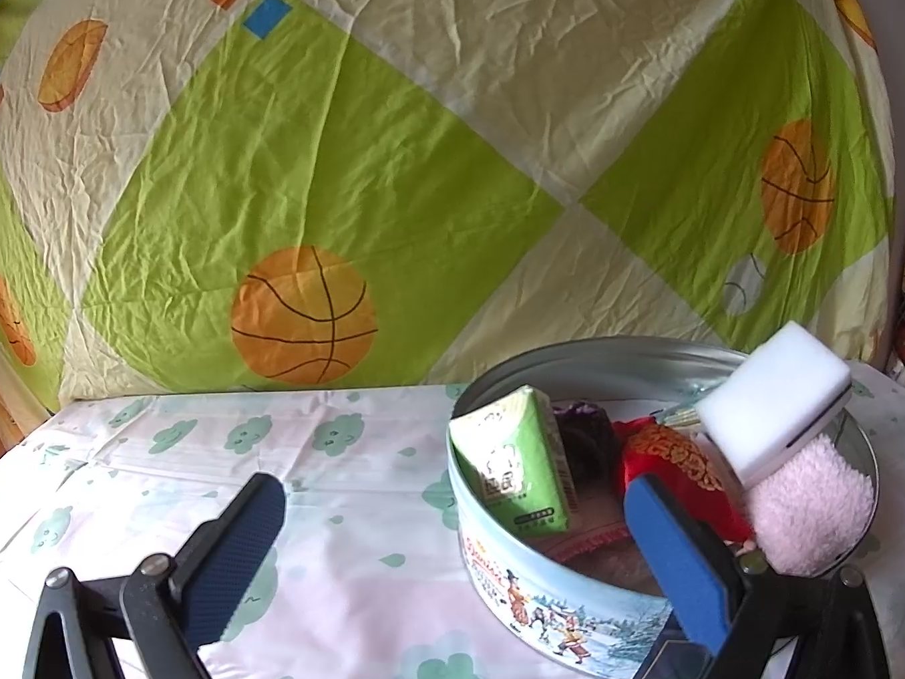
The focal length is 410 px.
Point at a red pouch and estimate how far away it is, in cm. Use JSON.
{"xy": [673, 459], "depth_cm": 16.9}
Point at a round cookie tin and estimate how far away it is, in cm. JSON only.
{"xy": [533, 606], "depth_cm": 14.0}
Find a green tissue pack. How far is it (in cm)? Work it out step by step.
Position in the image: (519, 459)
Opposite edges: (467, 484), (564, 453)
Span in the image = √((564 - 467)² + (484 - 453)²) = 102 px
Actual span ≈ 4.7 cm
Depth = focal length · actual span / span in the image = 410 · 4.7 / 102 = 18.9 cm
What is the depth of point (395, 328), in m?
0.38
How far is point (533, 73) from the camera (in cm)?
27.4
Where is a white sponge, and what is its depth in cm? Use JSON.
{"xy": [777, 399], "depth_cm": 16.4}
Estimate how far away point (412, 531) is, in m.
0.23
